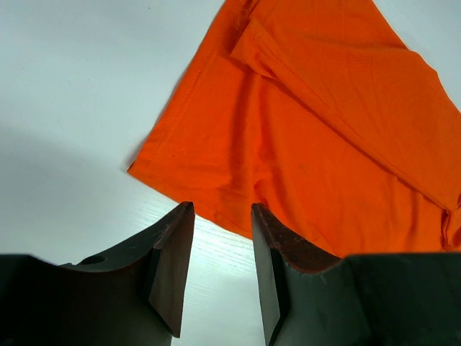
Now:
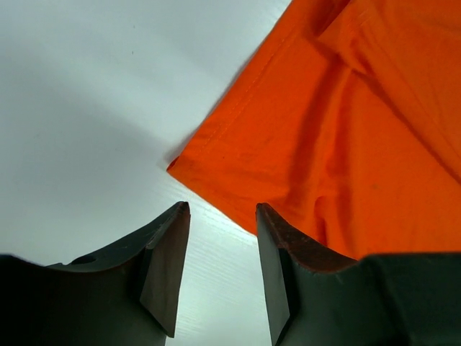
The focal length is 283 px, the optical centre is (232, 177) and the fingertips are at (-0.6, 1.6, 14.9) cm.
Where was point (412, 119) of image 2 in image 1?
[315, 108]
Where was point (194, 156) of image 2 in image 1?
[149, 157]
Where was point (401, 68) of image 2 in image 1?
[296, 71]
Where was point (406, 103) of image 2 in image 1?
[307, 96]
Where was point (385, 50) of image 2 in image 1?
[280, 59]
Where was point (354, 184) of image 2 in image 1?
[283, 165]
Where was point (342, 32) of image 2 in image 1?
[246, 49]
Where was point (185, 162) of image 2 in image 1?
[142, 163]
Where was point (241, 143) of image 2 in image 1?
[186, 142]
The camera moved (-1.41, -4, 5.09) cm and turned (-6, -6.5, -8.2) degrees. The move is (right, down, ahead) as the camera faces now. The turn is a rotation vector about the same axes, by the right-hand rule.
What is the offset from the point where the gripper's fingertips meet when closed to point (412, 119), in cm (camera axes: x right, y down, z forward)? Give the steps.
Match in image 1: (315, 108)
Lens distortion: small
Corrected for the turn = (315, 108) rotated by (6, 6.5, 8.2) degrees = (366, 88)
Parallax in x = 366 − 412 = -46 px
Pixels from centre = 366 − 232 = 134 px
Depth = (focal length × move right − pixels from centre × move ahead) / parallax = (283 × (-1.41) − 134 × 5.09) / (-46) = (-399.03 − 682.06) / (-46) = -1081.09 / (-46) = 23.5 cm
Right of the camera ≈ 15.1 cm
Down from the camera ≈ -4.9 cm
From the fingertips = (right, down, depth) − fingertips = (15.1, -4.9, 23.5) − (-0.6, 1.6, 14.9) = (15.7, -6.5, 8.6) cm
Between the fingers? no
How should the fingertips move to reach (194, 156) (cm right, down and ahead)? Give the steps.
Match in image 1: (149, 157)
Lens distortion: small
Corrected for the turn = (149, 157) rotated by (6, 6.5, 8.2) degrees = (188, 119)
Parallax in y = 119 − 156 = -37 px
Pixels from centre = 119 − 177 = -58 px
Depth = (focal length × move down − pixels from centre × move ahead) / parallax = (283 × (-4) − (-58) × 5.09) / (-37) = (-1132 − (-295.22)) / (-37) = -836.78 / (-37) = 22.6 cm
Right of the camera = (x − centre x) × depth / focal length = (194 − 232) × 22.6 / 283 = -3.0 cm
Down from the camera = (y − centre y) × depth / focal length = (156 − 177) × 22.6 / 283 = -1.7 cm
From the fingertips = (right, down, depth) − fingertips = (-3.0, -1.7, 22.6) − (-0.6, 1.6, 14.9) = (-2.4, -3.3, 7.7) cm
Between the fingers? no
